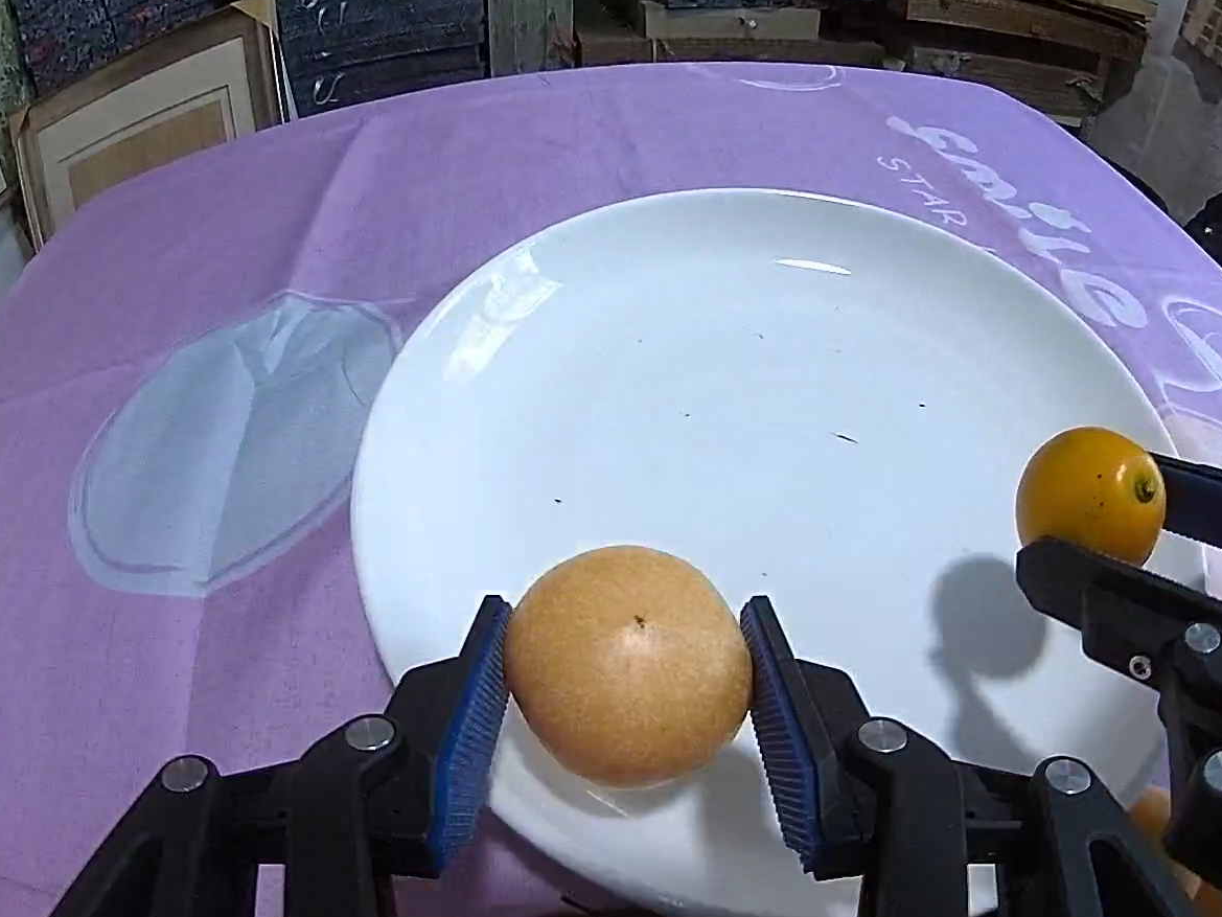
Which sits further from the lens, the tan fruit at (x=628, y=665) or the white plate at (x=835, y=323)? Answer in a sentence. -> Between the white plate at (x=835, y=323) and the tan fruit at (x=628, y=665), the more distant from the lens is the white plate.
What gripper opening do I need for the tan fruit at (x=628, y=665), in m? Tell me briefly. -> The width of the tan fruit at (x=628, y=665) is 0.039 m.
